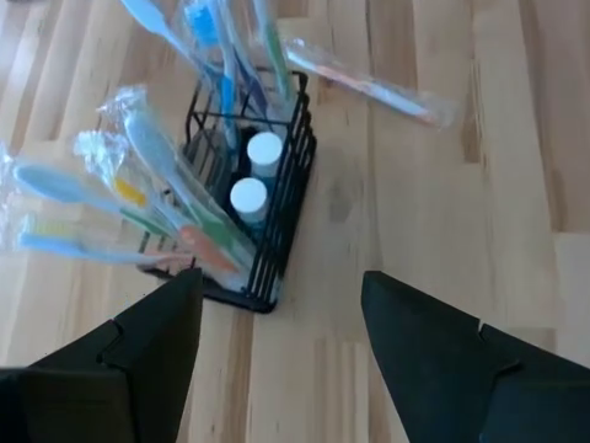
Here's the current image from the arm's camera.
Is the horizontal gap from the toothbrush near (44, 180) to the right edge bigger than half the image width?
yes
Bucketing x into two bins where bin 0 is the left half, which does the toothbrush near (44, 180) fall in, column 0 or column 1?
column 0
